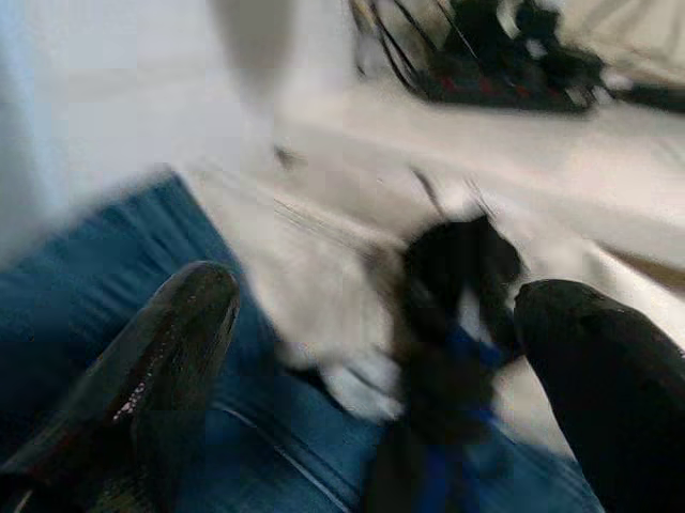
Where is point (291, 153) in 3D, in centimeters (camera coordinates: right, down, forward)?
(-4.7, -9.0, 39.8)

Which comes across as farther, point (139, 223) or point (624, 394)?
point (139, 223)

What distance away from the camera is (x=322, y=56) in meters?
0.423

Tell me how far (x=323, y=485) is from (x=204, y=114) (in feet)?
0.739

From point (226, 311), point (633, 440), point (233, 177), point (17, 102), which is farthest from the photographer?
point (233, 177)

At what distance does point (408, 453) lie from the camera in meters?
0.173

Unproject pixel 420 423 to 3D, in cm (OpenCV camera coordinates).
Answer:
(3.2, 7.1, 17.8)

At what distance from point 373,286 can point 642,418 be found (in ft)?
0.498

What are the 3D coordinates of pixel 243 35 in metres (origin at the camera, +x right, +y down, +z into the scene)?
(-0.068, -0.148, 0.296)

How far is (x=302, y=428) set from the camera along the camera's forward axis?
0.594ft

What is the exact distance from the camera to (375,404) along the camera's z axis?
18.7cm

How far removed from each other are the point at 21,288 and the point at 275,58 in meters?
0.257

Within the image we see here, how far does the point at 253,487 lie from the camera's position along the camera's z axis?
16.1 cm

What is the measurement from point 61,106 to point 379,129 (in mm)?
299

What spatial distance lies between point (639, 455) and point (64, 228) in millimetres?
207

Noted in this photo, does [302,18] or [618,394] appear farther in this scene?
[302,18]

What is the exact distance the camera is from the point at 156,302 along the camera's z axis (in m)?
0.076

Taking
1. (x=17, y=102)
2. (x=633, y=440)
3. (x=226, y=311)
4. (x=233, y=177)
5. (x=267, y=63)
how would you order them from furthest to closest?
(x=267, y=63) > (x=233, y=177) > (x=17, y=102) > (x=226, y=311) > (x=633, y=440)

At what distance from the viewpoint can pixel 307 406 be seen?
0.189 metres

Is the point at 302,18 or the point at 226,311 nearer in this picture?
the point at 226,311

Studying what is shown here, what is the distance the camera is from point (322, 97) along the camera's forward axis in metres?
0.450

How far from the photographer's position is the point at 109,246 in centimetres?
18.8
